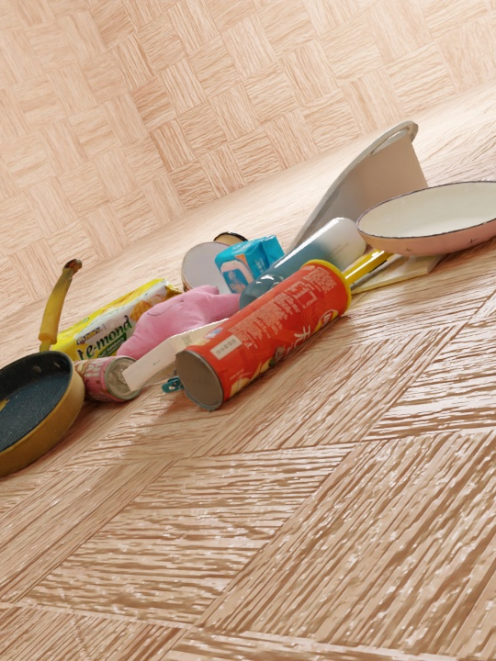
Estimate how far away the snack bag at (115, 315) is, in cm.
138.2
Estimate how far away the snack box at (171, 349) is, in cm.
95.1
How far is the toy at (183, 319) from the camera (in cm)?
117.2
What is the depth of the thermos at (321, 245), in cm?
105.0
